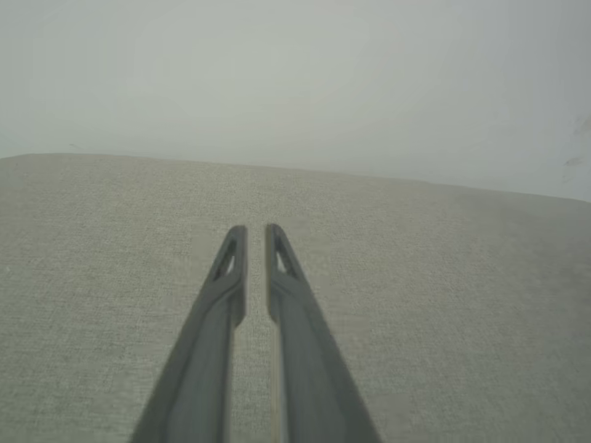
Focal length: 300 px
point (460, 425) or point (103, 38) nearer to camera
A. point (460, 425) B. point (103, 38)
A
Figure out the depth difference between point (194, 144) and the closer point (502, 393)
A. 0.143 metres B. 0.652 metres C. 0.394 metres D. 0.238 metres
C
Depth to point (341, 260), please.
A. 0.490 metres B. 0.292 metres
B
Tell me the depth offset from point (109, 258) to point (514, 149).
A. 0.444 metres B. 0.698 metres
A
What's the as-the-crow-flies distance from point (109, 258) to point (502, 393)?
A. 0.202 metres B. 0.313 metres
B
